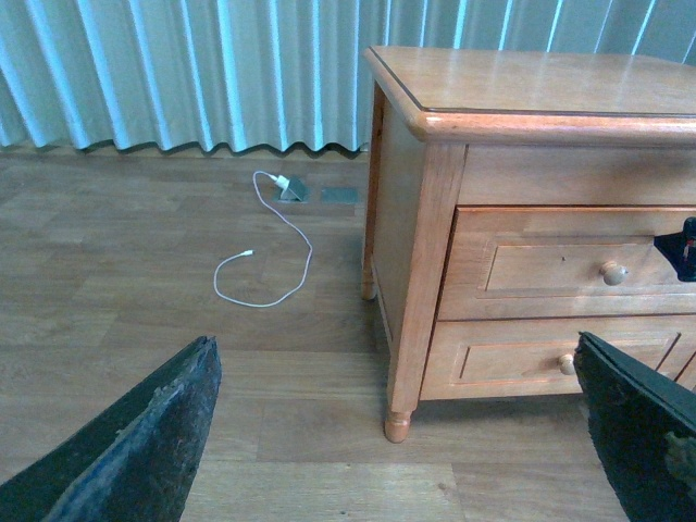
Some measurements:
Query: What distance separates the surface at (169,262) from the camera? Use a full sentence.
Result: The surface at (169,262) has a depth from the camera of 1.087 m.
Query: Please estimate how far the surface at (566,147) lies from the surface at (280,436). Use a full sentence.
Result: Measured point to point, the surface at (566,147) and the surface at (280,436) are 0.566 m apart.
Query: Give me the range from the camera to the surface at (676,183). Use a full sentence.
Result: Seen from the camera, the surface at (676,183) lies at a depth of 0.433 m.
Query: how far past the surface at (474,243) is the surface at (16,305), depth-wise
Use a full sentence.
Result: The extra depth of the surface at (16,305) over the surface at (474,243) is 0.485 m.
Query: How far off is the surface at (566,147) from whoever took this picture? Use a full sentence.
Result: In this image, the depth of the surface at (566,147) is roughly 0.399 m.
